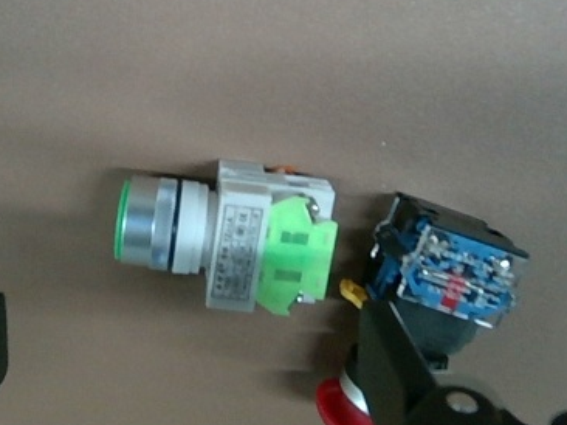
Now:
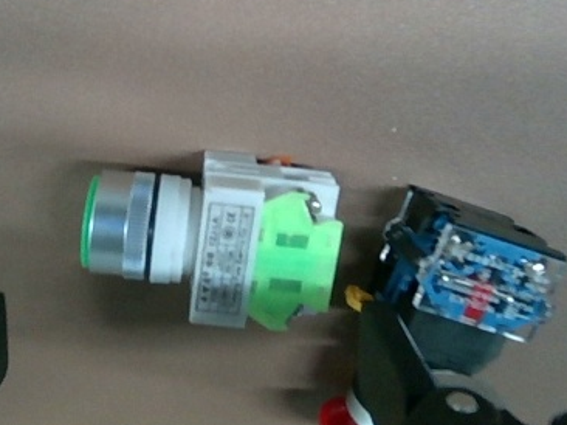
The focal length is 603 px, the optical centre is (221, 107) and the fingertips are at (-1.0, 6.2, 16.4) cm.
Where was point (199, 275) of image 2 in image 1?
[215, 266]
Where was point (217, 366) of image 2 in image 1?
[227, 348]
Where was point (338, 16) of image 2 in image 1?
[335, 45]
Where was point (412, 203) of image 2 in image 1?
[399, 208]
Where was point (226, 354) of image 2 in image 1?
[236, 336]
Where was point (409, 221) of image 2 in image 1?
[396, 223]
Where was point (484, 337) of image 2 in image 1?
[458, 323]
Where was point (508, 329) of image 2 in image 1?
[479, 316]
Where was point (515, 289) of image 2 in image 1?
[484, 282]
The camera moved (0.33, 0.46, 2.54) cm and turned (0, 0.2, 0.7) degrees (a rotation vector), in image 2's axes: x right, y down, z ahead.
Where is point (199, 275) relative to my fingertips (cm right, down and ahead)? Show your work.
In image 1: (215, 266)
Lens distortion: small
Without the rotation = (215, 266) rotated by (0, -0.2, -0.7) degrees = (215, 266)
Shift in x = 215 − 199 = 16 px
Pixels from centre = 215 − 221 = -6 px
Depth = (focal length × move right − pixels from centre × move ahead) ÷ shift = (603 × 0.33 − (-6) × 2.54) ÷ 16 = (198.99 − (-15.24)) ÷ 16 = 214.23 ÷ 16 = 13.4 cm
Right of the camera = (x − centre x) × depth ÷ focal length = (199 − 221) × 13.4 ÷ 603 = -0.5 cm
Down from the camera = (y − centre y) × depth ÷ focal length = (275 − 107) × 13.4 ÷ 603 = 3.7 cm
Offset = (right, down, depth) − fingertips = (-0.5, 3.7, 13.4) − (-1.0, 6.2, 16.4) = (0.5, -2.5, -3.0) cm
Would closing now pinch that exact spot? no
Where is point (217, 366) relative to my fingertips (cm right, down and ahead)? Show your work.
In image 1: (227, 348)
Lens distortion: small
Without the rotation = (227, 348) rotated by (0, -0.2, -0.7) degrees = (228, 348)
Shift in y = 348 − 366 = -18 px
Pixels from centre = 348 − 107 = 241 px
Depth = (focal length × move down − pixels from centre × move ahead) ÷ shift = (603 × 0.46 − 241 × 2.54) ÷ (-18) = (277.38 − 612.14) ÷ (-18) = -334.76 ÷ (-18) = 18.6 cm
Right of the camera = (x − centre x) × depth ÷ focal length = (217 − 221) × 18.6 ÷ 603 = -0.1 cm
Down from the camera = (y − centre y) × depth ÷ focal length = (366 − 107) × 18.6 ÷ 603 = 8.0 cm
Offset = (right, down, depth) − fingertips = (-0.1, 8.0, 18.6) − (-1.0, 6.2, 16.4) = (0.9, 1.8, 2.2) cm
Would closing now pinch that exact spot? no
